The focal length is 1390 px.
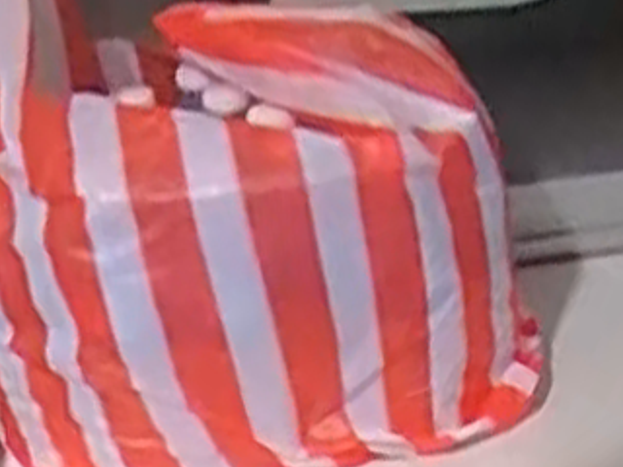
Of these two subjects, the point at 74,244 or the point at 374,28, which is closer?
the point at 74,244

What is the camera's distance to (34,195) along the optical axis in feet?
2.791

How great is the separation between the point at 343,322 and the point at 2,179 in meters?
0.221

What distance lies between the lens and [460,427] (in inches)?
35.76

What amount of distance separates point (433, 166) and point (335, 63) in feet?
0.379

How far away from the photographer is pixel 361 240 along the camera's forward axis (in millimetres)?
856

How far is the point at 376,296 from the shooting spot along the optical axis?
0.870 metres

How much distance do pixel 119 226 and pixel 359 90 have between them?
18.2 cm

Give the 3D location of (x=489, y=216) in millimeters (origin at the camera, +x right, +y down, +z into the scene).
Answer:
(117, -11, 911)

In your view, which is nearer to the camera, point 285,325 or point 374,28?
point 285,325

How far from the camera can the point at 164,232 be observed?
2.719 ft

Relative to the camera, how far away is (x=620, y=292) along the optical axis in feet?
3.787

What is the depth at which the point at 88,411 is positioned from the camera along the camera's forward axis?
2.886 ft

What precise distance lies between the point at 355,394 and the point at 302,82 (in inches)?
8.09

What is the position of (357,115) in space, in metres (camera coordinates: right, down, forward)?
(0.029, -0.074, 0.880)

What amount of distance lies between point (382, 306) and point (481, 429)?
4.72 inches

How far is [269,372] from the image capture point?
0.850 m

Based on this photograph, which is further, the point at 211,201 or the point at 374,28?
the point at 374,28

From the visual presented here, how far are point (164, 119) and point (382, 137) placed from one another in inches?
5.39

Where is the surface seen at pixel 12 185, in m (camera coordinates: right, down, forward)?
(-0.177, -0.028, 0.853)

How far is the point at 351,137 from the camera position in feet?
2.834
